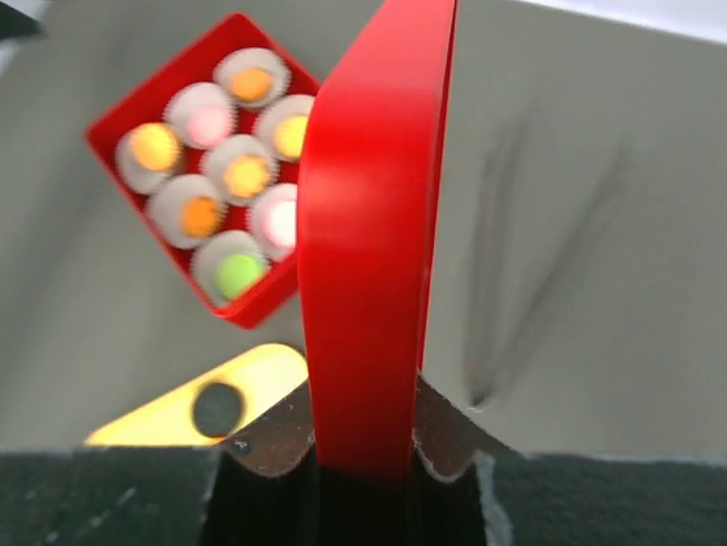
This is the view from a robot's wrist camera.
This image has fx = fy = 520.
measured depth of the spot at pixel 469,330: 43 centimetres
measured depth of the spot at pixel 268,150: 49 centimetres
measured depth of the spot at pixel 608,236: 43 centimetres
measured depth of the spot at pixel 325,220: 6 centimetres
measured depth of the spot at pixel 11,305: 53 centimetres
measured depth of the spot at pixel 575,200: 45 centimetres
